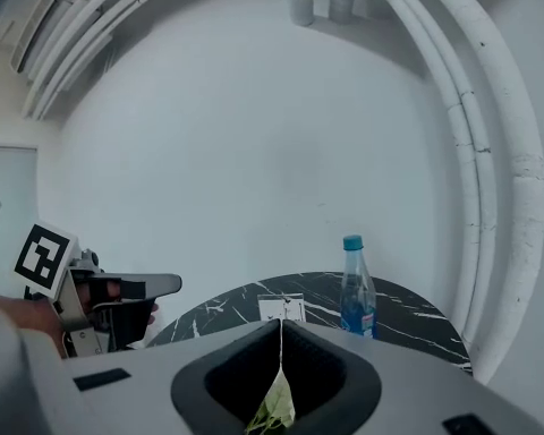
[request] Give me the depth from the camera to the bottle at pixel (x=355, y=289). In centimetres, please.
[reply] 24
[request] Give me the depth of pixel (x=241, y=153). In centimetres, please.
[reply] 75
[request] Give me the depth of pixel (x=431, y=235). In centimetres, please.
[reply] 57
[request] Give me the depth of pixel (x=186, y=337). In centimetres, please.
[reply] 40
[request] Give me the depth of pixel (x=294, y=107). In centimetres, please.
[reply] 69
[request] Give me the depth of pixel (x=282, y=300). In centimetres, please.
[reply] 29
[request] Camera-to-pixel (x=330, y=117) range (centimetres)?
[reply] 66
